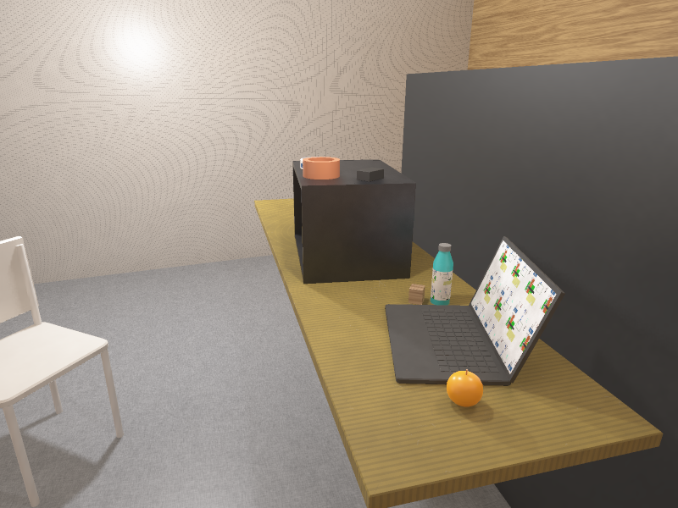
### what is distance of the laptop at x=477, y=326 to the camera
1047 mm

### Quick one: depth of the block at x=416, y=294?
1168 mm

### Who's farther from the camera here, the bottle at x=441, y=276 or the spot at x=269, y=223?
the spot at x=269, y=223

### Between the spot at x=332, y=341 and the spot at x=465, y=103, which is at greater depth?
the spot at x=465, y=103

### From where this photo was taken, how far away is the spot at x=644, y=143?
1030 mm

